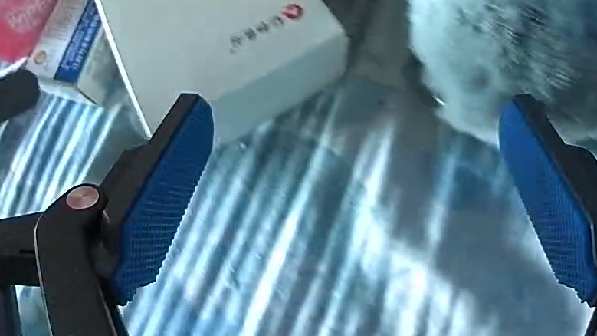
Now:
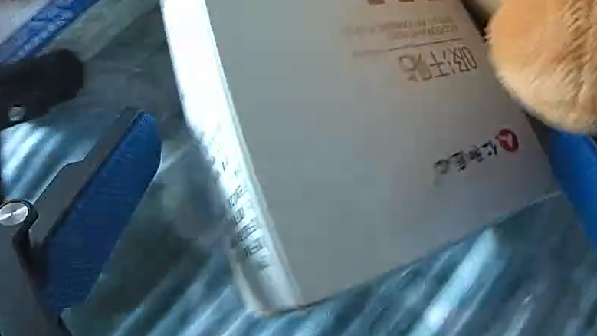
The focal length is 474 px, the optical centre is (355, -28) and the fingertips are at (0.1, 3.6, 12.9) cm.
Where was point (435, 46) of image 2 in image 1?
out of view
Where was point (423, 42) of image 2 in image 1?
out of view
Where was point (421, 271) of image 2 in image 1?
[307, 111]
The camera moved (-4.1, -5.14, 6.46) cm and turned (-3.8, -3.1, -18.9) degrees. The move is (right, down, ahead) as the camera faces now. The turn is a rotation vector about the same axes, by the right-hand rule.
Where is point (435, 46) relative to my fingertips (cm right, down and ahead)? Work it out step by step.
Same point in image 1: out of view, so can't triangulate
Depth ≈ 11.2 cm
Right of the camera = (x - centre x) × depth / focal length = (435 - 355) × 11.2 / 474 = 1.9 cm
Down from the camera = (y - centre y) × depth / focal length = (46 - (-28)) × 11.2 / 474 = 1.7 cm
From the fingertips = (right, down, depth) - fingertips = (1.9, 1.7, 11.2) - (0.1, 3.6, 12.9) = (1.8, -1.9, -1.7) cm
Between the fingers? no
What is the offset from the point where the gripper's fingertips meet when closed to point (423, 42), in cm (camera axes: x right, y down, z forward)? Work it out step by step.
Same point in image 1: out of view, so can't triangulate
Depth ≈ 11.2 cm
Right of the camera = (x - centre x) × depth / focal length = (423 - 355) × 11.2 / 474 = 1.6 cm
Down from the camera = (y - centre y) × depth / focal length = (42 - (-28)) × 11.2 / 474 = 1.7 cm
From the fingertips = (right, down, depth) - fingertips = (1.6, 1.7, 11.2) - (0.1, 3.6, 12.9) = (1.5, -1.9, -1.7) cm
Between the fingers? no
